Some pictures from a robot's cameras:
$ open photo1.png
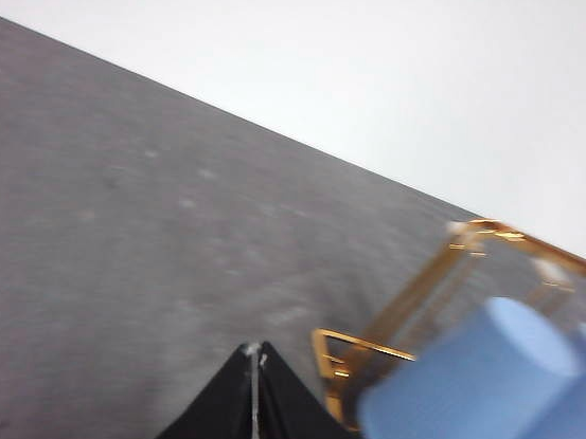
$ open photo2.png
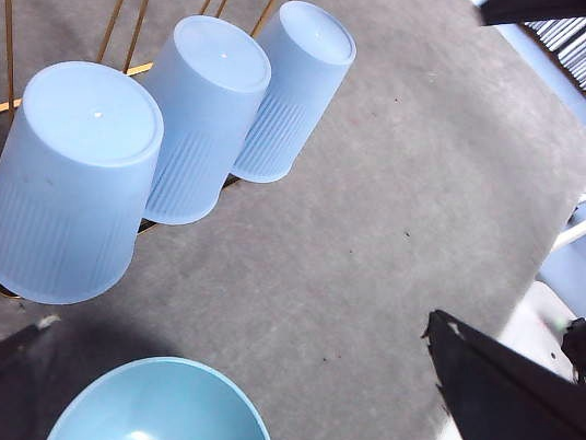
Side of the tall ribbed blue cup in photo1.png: right.
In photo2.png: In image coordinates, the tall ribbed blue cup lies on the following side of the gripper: left.
